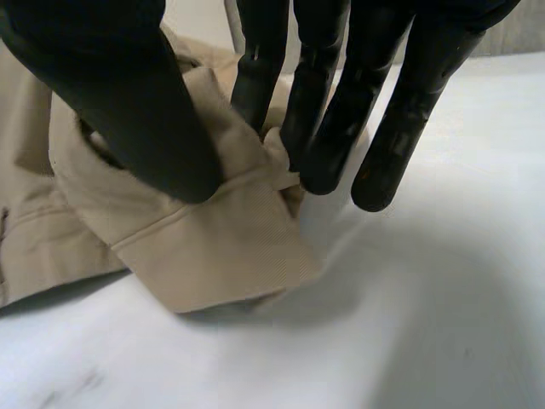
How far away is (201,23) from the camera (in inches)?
29.61

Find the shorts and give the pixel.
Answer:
[214,247]

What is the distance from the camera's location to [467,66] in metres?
0.524

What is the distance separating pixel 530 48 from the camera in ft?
1.642
